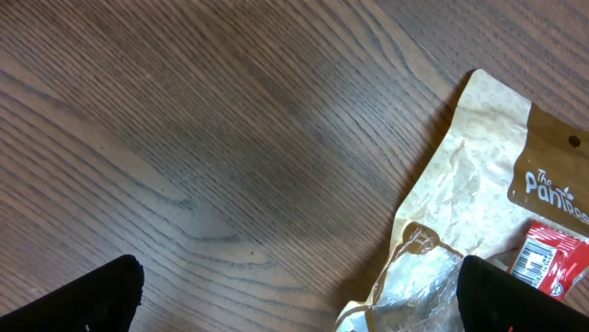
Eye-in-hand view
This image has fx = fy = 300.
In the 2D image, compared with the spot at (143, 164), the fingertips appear lower.
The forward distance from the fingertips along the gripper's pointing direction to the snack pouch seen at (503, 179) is 0.08 m.
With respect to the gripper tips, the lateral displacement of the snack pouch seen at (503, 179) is 0.12 m to the right.
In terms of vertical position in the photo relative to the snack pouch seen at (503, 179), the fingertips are further down.
